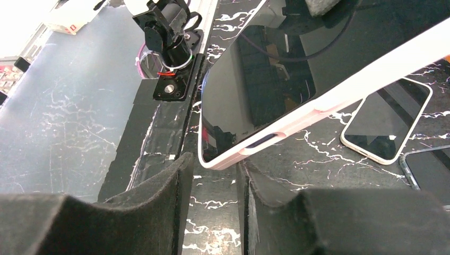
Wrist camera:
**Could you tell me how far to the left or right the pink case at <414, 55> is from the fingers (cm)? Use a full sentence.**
To be in line with the pink case at <414, 55>, the fingertips should slide 5.4 cm to the right.

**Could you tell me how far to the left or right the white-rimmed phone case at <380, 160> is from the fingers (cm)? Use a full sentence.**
To be in line with the white-rimmed phone case at <380, 160>, the fingertips should slide 22.1 cm to the right.

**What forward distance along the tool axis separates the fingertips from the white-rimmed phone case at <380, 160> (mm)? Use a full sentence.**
Along where the gripper points, the separation between its tips and the white-rimmed phone case at <380, 160> is 83 mm.

